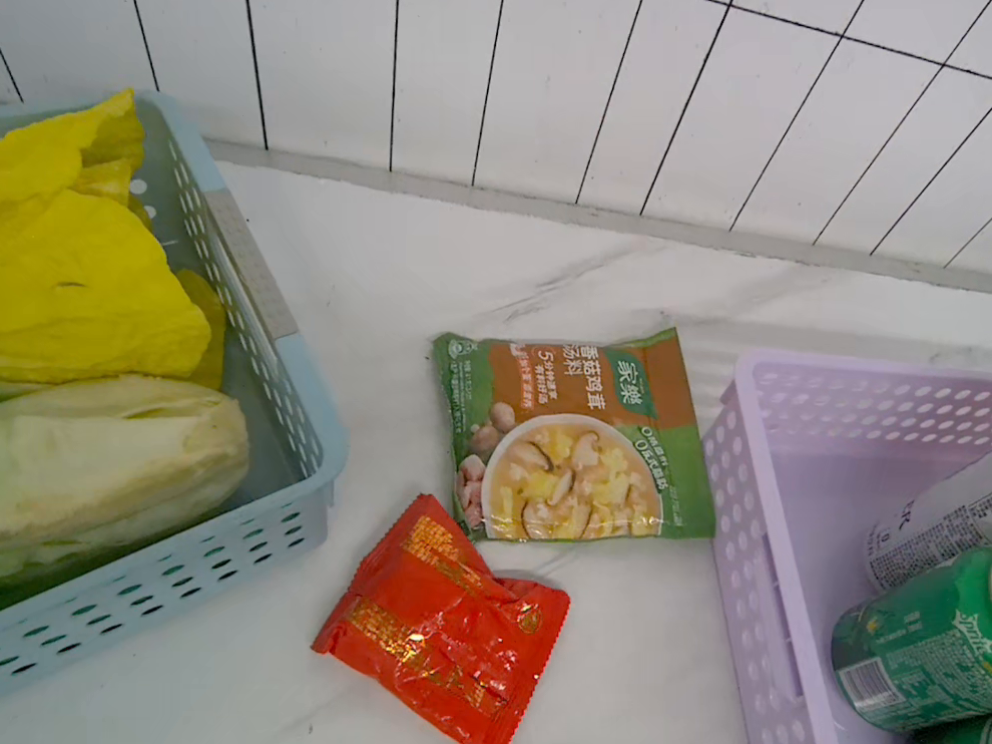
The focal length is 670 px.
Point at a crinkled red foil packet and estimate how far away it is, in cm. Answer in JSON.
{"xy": [442, 624], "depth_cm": 30.5}
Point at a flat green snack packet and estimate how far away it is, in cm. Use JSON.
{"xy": [572, 438], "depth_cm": 37.3}
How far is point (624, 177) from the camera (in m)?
0.480
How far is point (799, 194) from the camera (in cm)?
50.4
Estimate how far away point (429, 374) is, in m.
0.384
